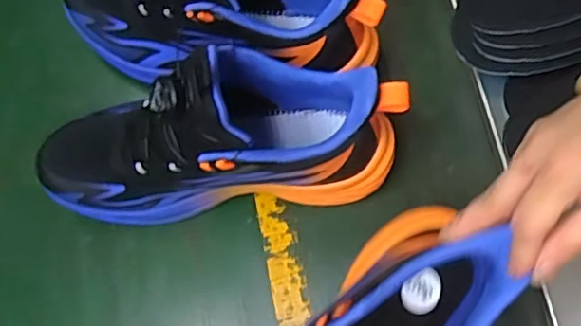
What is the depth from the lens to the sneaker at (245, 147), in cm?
40.9
